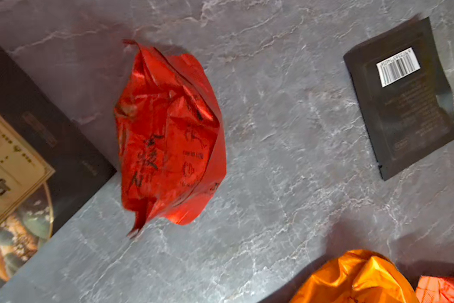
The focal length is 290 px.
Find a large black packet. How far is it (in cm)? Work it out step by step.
Location: (400, 83)
Endpoints: (384, 33), (424, 157)
Apparent size = √((424 − 384)² + (157 − 33)²) = 130 px
Actual size ≈ 9.1 cm
Depth = focal length × actual size ÷ apparent size = 290 × 9.1 ÷ 130 = 20.3 cm
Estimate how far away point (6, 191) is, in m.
0.143
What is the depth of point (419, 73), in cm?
21.6
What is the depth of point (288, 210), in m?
0.194
